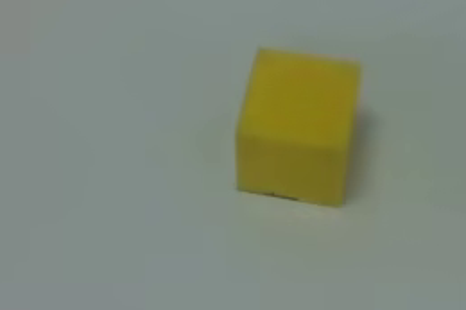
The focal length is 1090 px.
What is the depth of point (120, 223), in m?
0.41
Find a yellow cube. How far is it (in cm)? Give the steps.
Pixel: (298, 117)
Edges: (285, 197), (306, 55)
Size in pixels = sqrt((306 - 285)**2 + (197 - 55)**2) = 144 px
True size ~ 5.4 cm
Distance from the camera = focal length * true size / size in pixels = 1090 * 5.4 / 144 = 40.9 cm
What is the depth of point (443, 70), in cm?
45.8
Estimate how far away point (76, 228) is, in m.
0.41
